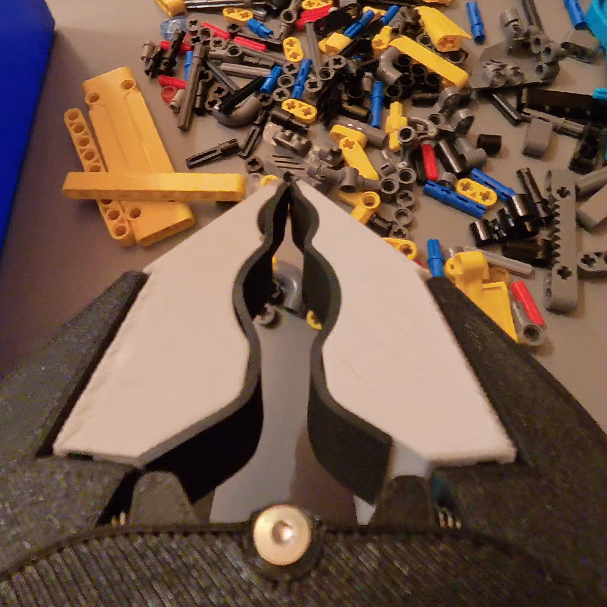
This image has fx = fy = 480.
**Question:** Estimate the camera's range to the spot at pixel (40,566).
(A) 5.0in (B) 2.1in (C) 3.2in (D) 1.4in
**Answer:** (B) 2.1in

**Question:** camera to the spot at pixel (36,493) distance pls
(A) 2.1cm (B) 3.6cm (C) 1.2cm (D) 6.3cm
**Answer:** (D) 6.3cm

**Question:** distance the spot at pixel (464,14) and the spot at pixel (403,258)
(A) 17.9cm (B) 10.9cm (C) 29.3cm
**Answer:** (A) 17.9cm

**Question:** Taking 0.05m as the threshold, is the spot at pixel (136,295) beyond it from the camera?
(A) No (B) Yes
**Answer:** (B) Yes

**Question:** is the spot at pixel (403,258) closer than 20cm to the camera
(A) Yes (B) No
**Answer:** (A) Yes

